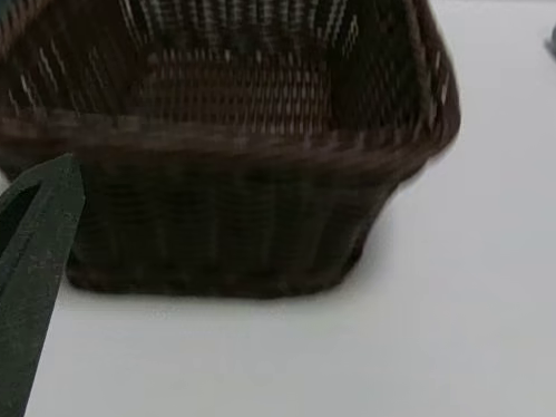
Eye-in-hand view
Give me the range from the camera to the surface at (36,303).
~10.5 centimetres
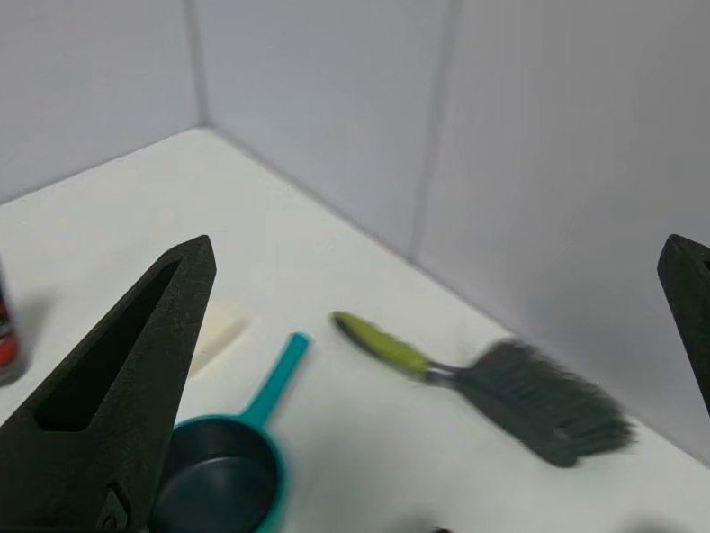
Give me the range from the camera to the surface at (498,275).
~61.4 centimetres
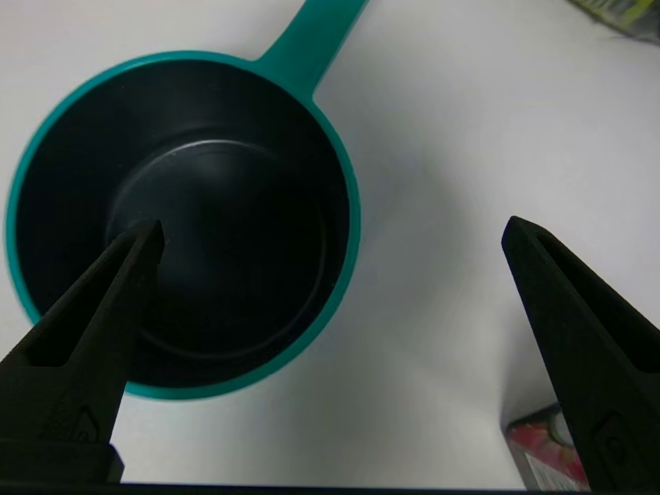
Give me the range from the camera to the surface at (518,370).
~21.4 centimetres
